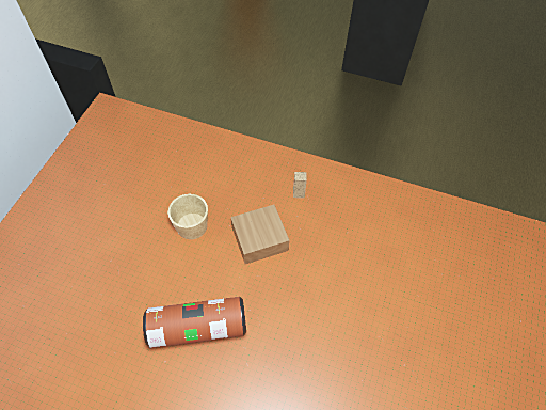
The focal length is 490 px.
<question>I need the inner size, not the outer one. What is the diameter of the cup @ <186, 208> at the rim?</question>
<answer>~54 millimeters.</answer>
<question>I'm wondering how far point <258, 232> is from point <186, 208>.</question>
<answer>~128 millimeters.</answer>
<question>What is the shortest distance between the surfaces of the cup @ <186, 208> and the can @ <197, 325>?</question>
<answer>~112 millimeters.</answer>
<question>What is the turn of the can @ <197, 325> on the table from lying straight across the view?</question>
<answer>~8°.</answer>
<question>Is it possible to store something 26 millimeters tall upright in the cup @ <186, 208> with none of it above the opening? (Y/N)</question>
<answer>Y.</answer>
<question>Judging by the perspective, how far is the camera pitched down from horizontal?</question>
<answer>~58°.</answer>
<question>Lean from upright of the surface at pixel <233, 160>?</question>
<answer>~90°.</answer>
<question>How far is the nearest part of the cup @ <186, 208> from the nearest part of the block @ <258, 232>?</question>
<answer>~35 millimeters.</answer>
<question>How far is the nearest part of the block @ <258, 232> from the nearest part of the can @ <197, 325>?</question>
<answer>~64 millimeters.</answer>
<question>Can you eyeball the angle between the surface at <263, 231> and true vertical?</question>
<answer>~90°.</answer>
